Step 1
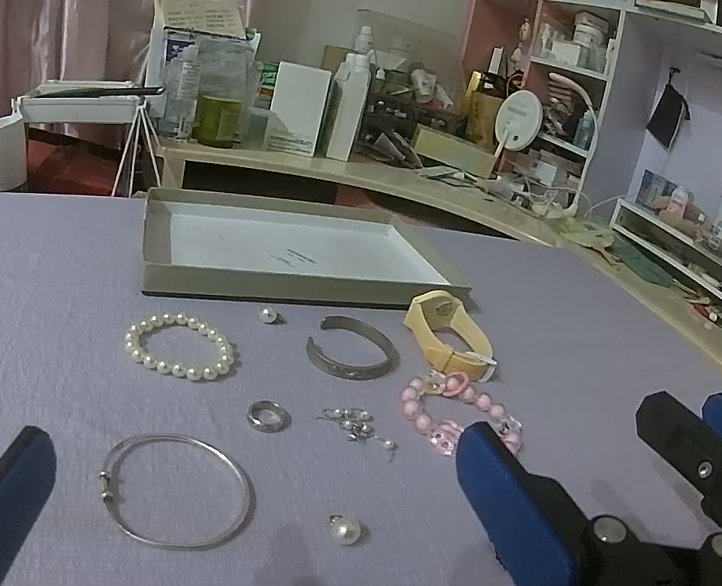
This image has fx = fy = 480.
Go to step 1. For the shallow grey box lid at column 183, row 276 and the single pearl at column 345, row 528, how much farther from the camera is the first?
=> I'd say 13.5 cm.
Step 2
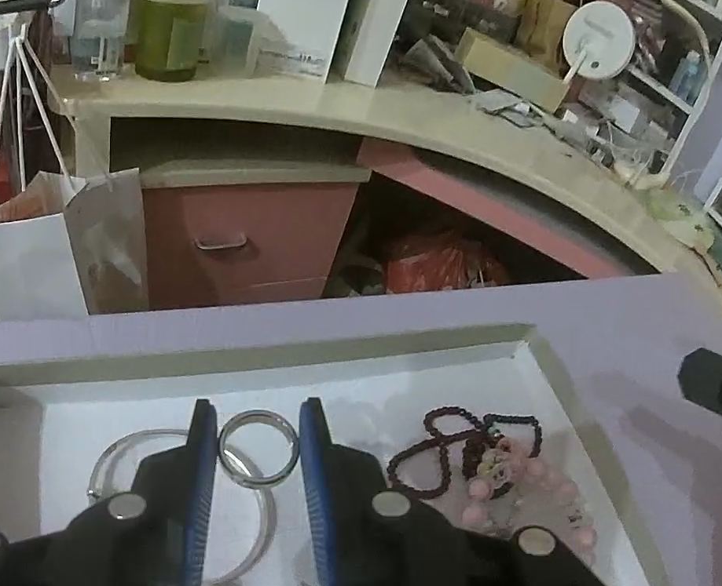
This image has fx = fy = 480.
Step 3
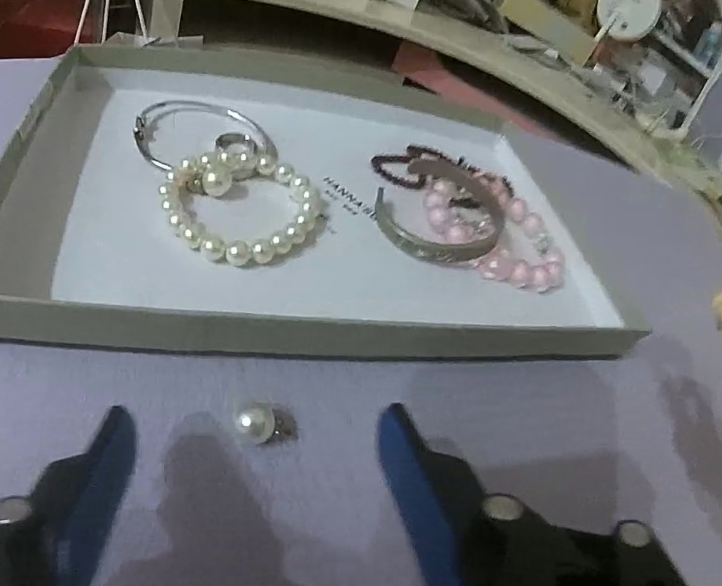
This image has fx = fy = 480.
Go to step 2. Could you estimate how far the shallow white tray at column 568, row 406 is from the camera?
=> It's about 25.9 cm away.
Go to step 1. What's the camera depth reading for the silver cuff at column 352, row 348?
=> Estimated at 35.4 cm.
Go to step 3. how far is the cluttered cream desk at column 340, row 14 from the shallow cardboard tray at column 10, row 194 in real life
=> Estimated: 53.6 cm.
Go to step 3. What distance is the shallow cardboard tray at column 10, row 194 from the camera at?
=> Maybe 14.4 cm.
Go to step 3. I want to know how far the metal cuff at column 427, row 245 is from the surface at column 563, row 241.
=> About 11.4 cm, straight-line.
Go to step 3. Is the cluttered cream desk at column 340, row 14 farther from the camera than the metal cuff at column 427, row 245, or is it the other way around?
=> The farther one is the cluttered cream desk.
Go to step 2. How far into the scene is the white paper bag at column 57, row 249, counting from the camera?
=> Estimated at 37.3 cm.
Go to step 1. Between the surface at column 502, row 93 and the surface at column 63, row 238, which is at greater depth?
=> The farther one is the surface at column 502, row 93.
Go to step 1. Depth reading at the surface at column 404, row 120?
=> Around 122.4 cm.
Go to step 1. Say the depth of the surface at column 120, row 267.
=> Around 36.4 cm.
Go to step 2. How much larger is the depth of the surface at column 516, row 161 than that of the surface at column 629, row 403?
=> 30.5 cm farther.
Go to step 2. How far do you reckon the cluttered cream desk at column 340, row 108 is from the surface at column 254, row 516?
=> Best guess: 48.2 cm.
